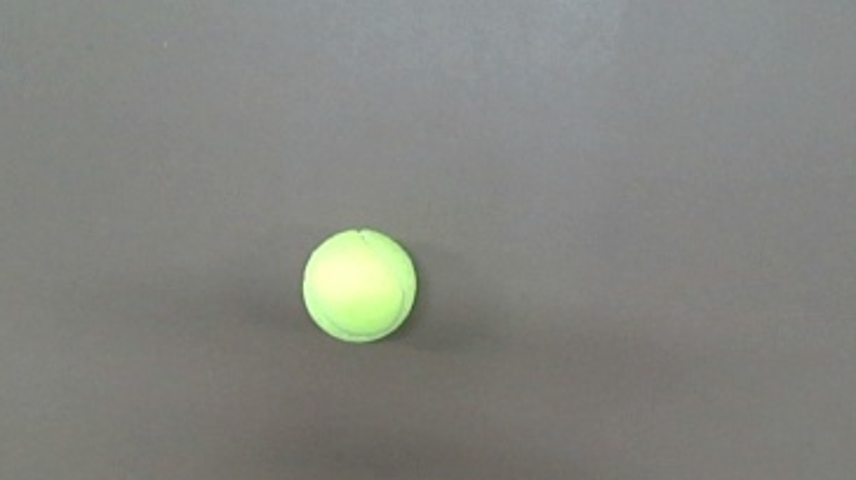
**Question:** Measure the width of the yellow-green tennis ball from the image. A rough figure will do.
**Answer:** approximately 0.06 m

